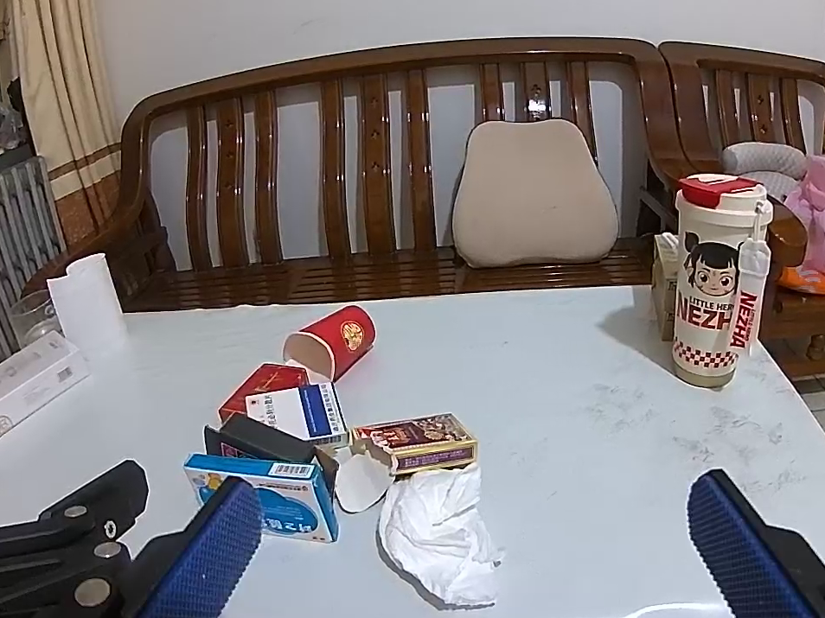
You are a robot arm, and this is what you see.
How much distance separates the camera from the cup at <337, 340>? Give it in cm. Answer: The depth of the cup at <337, 340> is 52 cm.
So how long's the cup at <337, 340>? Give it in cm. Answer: A ruler laid along the cup at <337, 340> would read about 9 cm.
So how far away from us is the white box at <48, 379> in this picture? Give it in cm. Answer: The white box at <48, 379> is at a depth of 51 cm.
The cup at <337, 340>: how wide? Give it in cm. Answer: A gripper closing on the cup at <337, 340> needs an opening of about 6 cm.
